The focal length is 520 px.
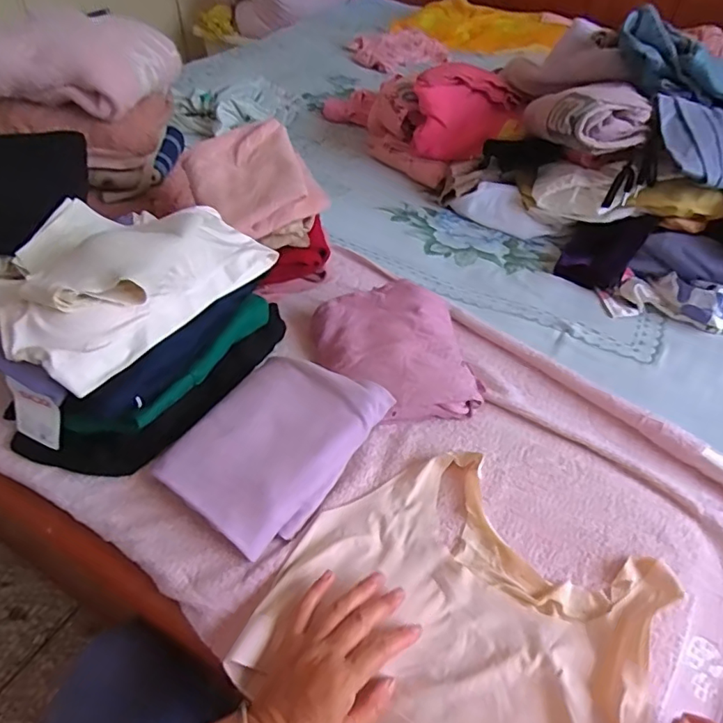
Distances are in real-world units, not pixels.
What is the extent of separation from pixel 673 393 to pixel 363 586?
1.581ft

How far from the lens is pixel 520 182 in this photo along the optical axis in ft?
3.34

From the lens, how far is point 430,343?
2.164ft

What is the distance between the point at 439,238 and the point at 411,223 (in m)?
0.07

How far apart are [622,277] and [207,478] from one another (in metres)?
0.68

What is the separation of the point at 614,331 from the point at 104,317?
0.67m

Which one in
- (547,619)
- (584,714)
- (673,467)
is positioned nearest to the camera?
(584,714)

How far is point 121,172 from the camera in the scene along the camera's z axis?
0.87 m

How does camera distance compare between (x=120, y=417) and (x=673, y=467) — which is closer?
(x=120, y=417)

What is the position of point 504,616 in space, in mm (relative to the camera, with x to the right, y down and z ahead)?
(124, 220, 452)

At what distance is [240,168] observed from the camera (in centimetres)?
74.4

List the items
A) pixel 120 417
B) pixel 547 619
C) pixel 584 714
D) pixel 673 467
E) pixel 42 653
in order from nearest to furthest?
pixel 584 714 → pixel 547 619 → pixel 120 417 → pixel 673 467 → pixel 42 653

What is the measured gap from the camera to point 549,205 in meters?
0.93

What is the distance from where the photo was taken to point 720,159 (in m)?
0.80

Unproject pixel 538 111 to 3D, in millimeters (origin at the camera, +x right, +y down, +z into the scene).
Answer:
(310, -437, 914)

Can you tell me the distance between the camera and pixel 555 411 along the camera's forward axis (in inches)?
25.33

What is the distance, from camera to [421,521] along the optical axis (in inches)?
20.39

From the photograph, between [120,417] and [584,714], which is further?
[120,417]

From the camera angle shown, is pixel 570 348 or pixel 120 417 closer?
pixel 120 417

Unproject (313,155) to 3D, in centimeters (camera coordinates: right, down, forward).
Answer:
(-10.9, -46.8, 119.0)

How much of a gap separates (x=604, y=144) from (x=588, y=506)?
60.6 cm

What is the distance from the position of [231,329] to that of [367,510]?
0.884 feet

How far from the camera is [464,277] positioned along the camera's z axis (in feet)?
2.85
